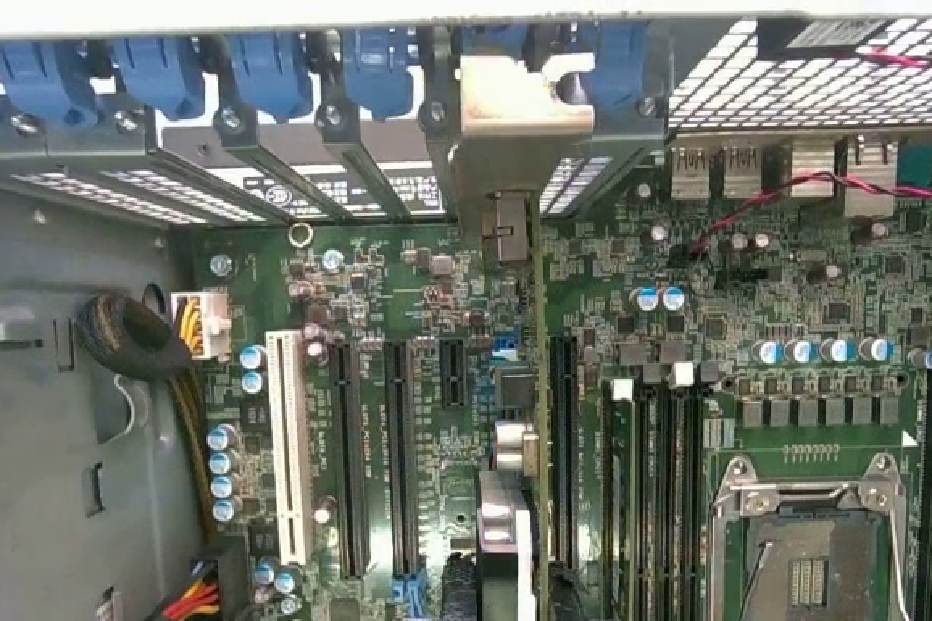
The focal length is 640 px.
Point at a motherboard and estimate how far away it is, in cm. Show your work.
Location: (445, 392)
Edges: (207, 386), (929, 439)
Size in the image = √((929 - 207)² + (439 - 386)²) = 724 px
Actual size ≈ 27.7 cm
Depth = focal length · actual size / size in the image = 640 · 27.7 / 724 = 24.5 cm
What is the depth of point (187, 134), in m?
0.13
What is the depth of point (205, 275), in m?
0.23
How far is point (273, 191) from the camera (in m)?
0.17
